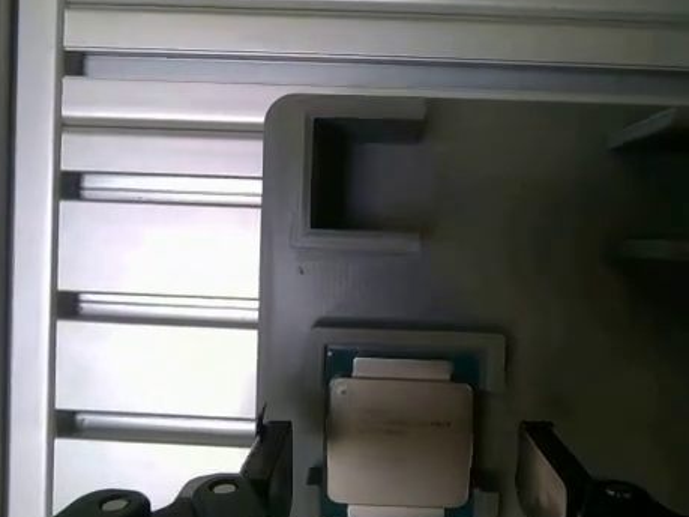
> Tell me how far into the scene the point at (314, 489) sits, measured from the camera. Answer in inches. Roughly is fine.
I'd estimate 7 inches.
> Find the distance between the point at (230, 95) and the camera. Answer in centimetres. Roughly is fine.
It's about 19 centimetres away.
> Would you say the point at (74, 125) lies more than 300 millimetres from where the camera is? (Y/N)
N
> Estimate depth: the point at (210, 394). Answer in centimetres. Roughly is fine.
It's roughly 20 centimetres from the lens.
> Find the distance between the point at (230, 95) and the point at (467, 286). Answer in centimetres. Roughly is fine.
Around 10 centimetres, point to point.
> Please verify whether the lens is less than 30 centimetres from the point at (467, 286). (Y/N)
Y
